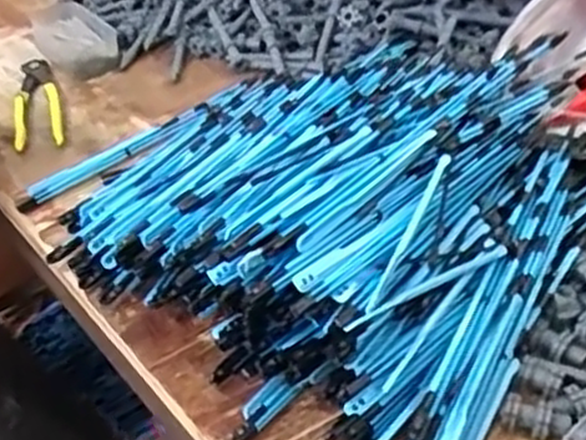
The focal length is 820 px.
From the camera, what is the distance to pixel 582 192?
65.5 cm

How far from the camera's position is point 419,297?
1.795 feet

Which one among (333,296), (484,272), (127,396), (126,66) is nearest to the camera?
(333,296)

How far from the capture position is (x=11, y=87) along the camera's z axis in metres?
0.886

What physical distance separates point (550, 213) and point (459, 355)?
14.2cm

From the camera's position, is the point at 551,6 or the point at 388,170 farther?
the point at 551,6

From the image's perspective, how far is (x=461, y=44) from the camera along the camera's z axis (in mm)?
892

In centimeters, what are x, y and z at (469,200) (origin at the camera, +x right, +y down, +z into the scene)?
(12.1, -1.3, 60.4)

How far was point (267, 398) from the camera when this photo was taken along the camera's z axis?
538 millimetres

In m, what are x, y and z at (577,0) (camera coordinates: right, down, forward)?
(0.254, -0.198, 0.813)

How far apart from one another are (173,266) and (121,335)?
0.073 m

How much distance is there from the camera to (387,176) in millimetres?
579

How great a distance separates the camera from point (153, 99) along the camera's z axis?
0.869 m

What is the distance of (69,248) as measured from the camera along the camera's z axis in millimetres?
651

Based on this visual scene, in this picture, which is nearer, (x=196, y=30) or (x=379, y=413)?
(x=379, y=413)

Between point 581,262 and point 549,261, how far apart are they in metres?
0.033

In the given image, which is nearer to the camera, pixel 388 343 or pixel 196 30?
pixel 388 343

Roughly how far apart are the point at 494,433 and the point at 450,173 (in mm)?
176

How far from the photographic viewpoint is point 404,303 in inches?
21.32

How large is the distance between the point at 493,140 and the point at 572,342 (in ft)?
0.506

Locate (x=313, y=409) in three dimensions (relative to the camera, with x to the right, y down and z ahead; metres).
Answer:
(0.013, 0.125, 0.543)

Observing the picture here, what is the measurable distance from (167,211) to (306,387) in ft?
0.549

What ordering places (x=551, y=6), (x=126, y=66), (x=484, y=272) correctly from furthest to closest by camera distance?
(x=126, y=66) → (x=551, y=6) → (x=484, y=272)
